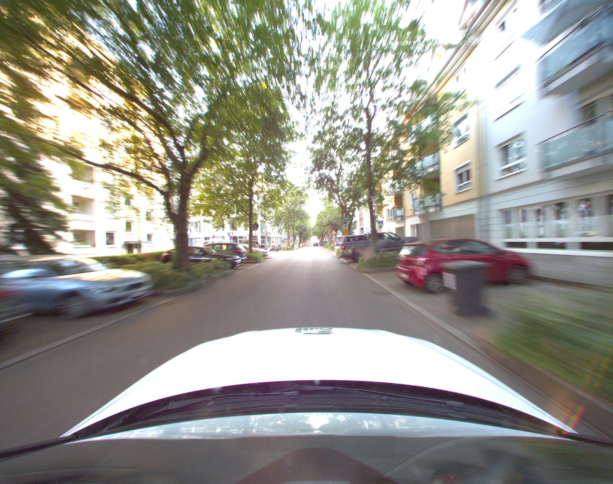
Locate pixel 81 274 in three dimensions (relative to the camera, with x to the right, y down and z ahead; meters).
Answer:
(-5.65, 0.82, 5.65)

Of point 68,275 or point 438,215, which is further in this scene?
point 438,215

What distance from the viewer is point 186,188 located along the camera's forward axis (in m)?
9.08

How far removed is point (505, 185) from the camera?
10.6m

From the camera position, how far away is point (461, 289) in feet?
14.6

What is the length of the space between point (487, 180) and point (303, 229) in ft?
199

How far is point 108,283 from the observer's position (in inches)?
216

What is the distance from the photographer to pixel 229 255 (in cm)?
1435

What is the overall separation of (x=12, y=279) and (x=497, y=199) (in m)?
16.0

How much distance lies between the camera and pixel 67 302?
523 cm

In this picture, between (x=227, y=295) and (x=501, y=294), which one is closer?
(x=501, y=294)

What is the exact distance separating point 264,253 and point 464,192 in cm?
1584

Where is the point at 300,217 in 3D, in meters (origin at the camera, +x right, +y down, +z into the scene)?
(-1.96, -4.46, 44.00)

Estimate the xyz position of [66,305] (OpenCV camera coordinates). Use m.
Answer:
(-5.69, 1.50, 5.33)

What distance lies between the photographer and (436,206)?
52.7 feet

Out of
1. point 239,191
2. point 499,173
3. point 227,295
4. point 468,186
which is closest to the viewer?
point 227,295

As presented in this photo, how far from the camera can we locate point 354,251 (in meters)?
16.5

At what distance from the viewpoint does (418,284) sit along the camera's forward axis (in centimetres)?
642

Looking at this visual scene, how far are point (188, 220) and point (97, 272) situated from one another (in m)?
3.91

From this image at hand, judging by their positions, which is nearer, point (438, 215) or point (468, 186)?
point (468, 186)

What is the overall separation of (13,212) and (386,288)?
19070mm

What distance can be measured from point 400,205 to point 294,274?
18223 mm

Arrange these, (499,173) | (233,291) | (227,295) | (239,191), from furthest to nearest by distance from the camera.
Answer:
(239,191)
(499,173)
(233,291)
(227,295)
